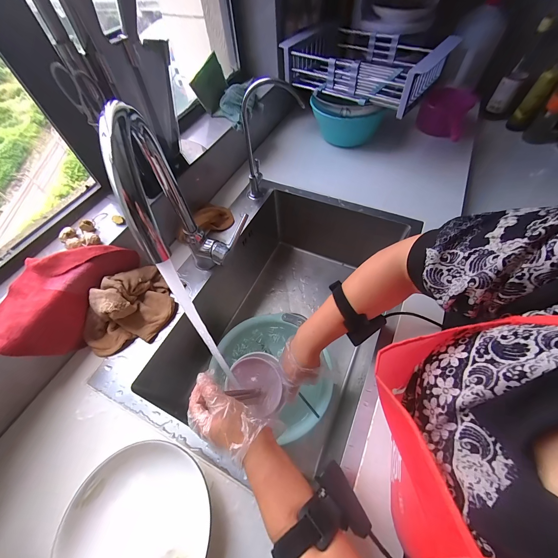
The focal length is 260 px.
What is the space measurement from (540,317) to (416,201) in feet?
2.468

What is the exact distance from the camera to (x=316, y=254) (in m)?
0.811

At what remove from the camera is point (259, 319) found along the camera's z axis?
0.614 m

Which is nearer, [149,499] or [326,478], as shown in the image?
[326,478]

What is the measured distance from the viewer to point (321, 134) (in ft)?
2.479

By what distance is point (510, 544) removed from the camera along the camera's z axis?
0.152 m

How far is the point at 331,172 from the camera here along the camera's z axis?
84.9cm

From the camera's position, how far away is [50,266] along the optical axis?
420mm

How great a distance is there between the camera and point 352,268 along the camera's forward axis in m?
0.769

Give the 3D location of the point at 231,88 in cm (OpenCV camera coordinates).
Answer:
(-12.2, -48.7, 65.6)

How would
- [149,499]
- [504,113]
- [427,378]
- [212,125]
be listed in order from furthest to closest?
[504,113] > [212,125] > [149,499] > [427,378]

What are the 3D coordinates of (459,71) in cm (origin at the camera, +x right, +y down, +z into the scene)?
(52.8, -60.5, 74.9)

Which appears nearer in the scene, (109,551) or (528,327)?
(528,327)

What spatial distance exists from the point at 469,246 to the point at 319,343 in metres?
0.245

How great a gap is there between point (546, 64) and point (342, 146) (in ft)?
1.896

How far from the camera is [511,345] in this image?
0.208 metres

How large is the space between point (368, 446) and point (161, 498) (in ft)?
0.965

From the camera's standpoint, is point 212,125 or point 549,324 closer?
point 549,324

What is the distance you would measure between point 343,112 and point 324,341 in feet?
1.953

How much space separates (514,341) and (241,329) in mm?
487

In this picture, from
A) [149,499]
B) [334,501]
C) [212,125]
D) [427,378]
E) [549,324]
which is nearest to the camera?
[549,324]

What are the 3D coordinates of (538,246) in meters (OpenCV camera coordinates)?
(0.215, -0.027, 0.212)

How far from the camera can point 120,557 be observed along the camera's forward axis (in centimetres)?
30.9
